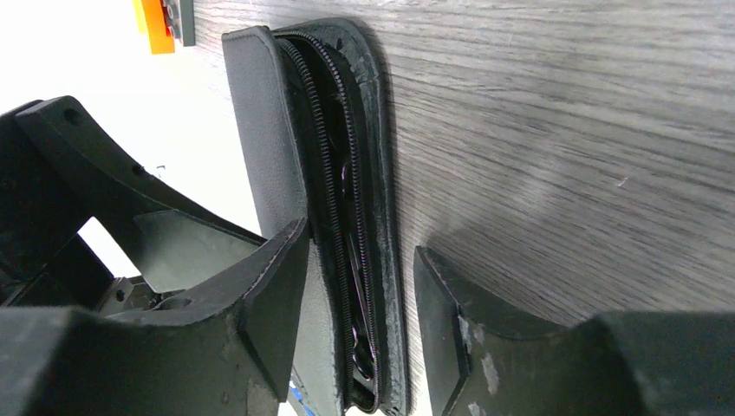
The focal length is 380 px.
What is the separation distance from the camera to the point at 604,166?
0.09 meters

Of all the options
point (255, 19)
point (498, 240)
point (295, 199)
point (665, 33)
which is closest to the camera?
point (665, 33)

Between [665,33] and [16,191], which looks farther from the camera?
[16,191]

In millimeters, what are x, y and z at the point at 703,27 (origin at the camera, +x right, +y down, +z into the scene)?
(60, -33, 67)

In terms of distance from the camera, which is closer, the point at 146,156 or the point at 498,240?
the point at 498,240

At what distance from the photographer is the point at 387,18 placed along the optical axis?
0.13 meters

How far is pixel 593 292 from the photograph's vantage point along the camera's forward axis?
100 mm

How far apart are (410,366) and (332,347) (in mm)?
41

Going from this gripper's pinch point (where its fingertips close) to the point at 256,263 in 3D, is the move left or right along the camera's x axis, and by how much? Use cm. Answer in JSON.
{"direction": "left", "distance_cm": 3.1}

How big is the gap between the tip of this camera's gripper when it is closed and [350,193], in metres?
0.02

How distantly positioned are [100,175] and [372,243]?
116mm

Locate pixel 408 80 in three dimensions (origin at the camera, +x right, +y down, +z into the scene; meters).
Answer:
(0.013, -0.044, 0.127)

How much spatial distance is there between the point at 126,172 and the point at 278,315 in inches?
4.55

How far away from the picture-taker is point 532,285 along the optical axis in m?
0.12

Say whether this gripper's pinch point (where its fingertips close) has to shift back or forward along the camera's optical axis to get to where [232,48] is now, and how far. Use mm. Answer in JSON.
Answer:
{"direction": "forward", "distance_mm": 22}

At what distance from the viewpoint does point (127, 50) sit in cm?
51.2

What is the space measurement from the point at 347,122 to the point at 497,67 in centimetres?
5.9

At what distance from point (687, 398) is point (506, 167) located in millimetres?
85

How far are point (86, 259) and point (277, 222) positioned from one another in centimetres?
8.7

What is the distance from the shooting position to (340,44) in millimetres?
141

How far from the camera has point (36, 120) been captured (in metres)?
0.14

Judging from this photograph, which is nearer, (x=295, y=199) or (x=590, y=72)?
(x=590, y=72)

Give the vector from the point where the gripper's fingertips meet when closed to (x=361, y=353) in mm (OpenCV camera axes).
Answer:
(-1, 58, 44)

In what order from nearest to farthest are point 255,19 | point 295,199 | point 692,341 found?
point 692,341
point 295,199
point 255,19

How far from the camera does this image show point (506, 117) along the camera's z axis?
0.339ft

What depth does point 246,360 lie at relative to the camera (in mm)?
68

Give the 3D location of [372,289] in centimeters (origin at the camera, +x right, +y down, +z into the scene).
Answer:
(0.1, 3.6, 16.7)
